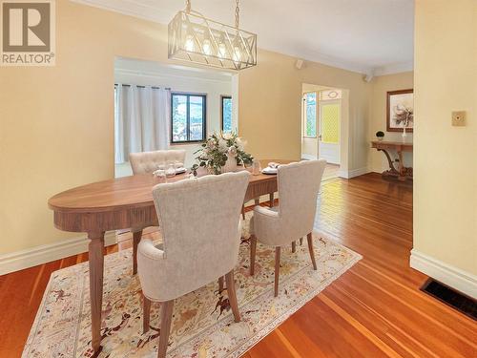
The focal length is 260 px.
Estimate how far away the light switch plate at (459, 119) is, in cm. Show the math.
Edges: (458, 110), (458, 126)
True size ≈ 11.6 cm
Size in the image = 126 - 110 = 16 px
Distance = focal length · true size / size in the image = 260 · 11.6 / 16 = 188.5 cm
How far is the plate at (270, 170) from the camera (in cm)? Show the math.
Edges: (261, 170), (277, 171)
True size ≈ 14.7 cm
Size in the image = √((277 - 261)² + (171 - 170)²) = 16 px
Distance = focal length · true size / size in the image = 260 · 14.7 / 16 = 238.9 cm
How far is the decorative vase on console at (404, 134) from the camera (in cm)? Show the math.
Edges: (404, 125), (404, 142)
True size ≈ 38.0 cm
Size in the image = 142 - 125 = 17 px
Distance = focal length · true size / size in the image = 260 · 38.0 / 17 = 581.2 cm
